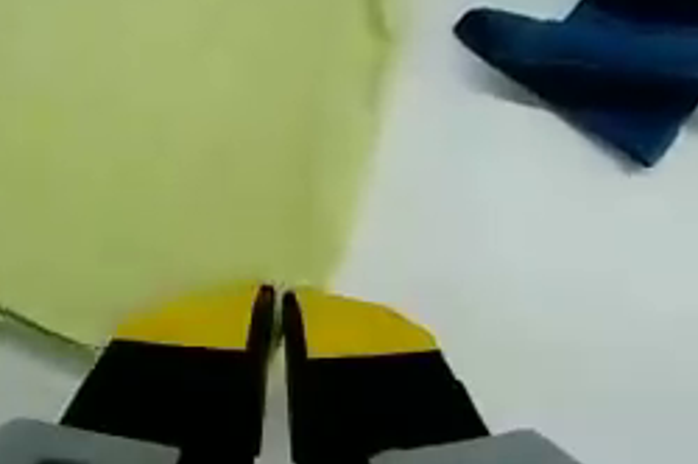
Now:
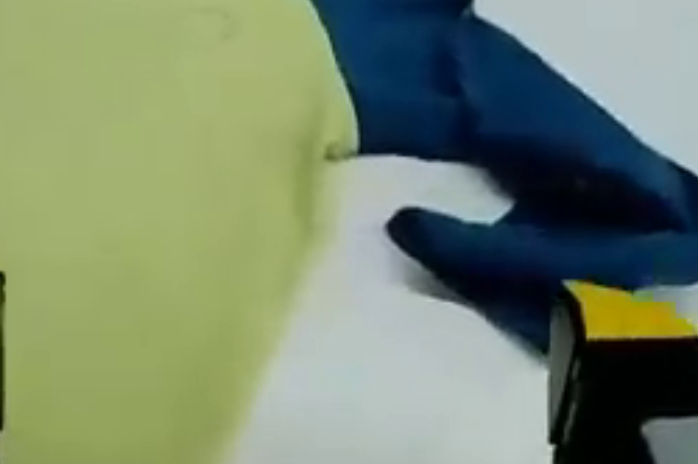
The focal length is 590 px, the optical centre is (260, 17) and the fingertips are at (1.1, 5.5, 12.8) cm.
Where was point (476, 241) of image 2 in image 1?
[549, 41]
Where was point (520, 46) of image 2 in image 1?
out of view
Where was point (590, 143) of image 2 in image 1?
out of view
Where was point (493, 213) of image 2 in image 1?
[564, 8]
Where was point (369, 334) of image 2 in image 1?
[457, 148]
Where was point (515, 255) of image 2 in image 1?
[592, 55]
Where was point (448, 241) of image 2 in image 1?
[521, 43]
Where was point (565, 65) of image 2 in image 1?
out of view
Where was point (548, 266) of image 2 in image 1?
[629, 66]
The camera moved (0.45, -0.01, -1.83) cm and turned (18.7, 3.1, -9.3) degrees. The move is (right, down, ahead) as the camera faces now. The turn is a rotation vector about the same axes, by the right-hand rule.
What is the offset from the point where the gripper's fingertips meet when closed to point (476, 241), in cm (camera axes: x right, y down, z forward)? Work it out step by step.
Same point in image 1: (549, 41)
Lens distortion: too large to triangulate
Depth ≈ 18.2 cm
Right of the camera ≈ 7.4 cm
Down from the camera ≈ 7.7 cm
From the fingertips = (right, down, depth) - fingertips = (7.4, 7.7, 18.2) - (1.1, 5.5, 12.8) = (6.3, 2.2, 5.4) cm
Between the fingers? no
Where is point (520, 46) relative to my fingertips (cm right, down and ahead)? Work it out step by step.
Same point in image 1: out of view, so can't triangulate
Depth ≈ 25.8 cm
Right of the camera ≈ 12.2 cm
Down from the camera ≈ 1.4 cm
From the fingertips = (right, down, depth) - fingertips = (12.2, 1.4, 25.8) - (1.1, 5.5, 12.8) = (11.1, -4.1, 13.0) cm
Between the fingers? no
